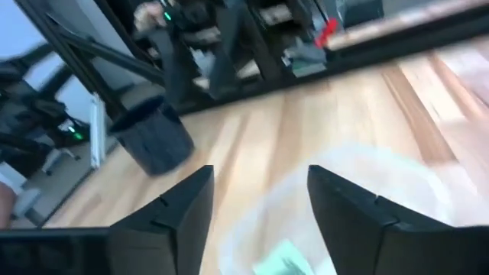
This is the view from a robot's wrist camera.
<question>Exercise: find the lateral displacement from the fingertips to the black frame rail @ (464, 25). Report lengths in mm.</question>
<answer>Right: 281 millimeters</answer>
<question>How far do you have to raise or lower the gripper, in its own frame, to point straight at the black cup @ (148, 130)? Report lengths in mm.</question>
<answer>Down: 51 millimeters</answer>
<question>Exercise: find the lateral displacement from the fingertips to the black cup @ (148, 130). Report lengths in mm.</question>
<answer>Left: 133 millimeters</answer>
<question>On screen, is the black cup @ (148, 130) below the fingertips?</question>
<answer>No</answer>
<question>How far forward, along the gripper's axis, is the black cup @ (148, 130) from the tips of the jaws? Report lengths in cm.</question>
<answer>Roughly 21.1 centimeters</answer>
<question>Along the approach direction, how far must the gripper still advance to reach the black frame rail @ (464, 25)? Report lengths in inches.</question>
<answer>Roughly 10.2 inches</answer>
